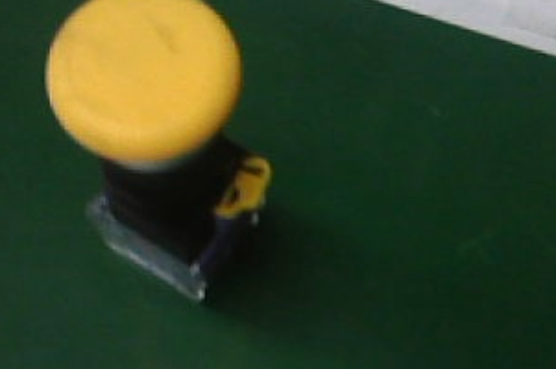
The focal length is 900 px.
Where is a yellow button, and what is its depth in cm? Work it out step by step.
Location: (145, 61)
Endpoints: (47, 72), (241, 72)
Size in pixels = 241 - 47 = 194 px
Real size ≈ 3.5 cm
Depth = focal length * real size / size in pixels = 900 * 3.5 / 194 = 16.2 cm
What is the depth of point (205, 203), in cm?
21.0
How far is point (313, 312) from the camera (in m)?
0.24
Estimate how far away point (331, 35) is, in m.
0.27
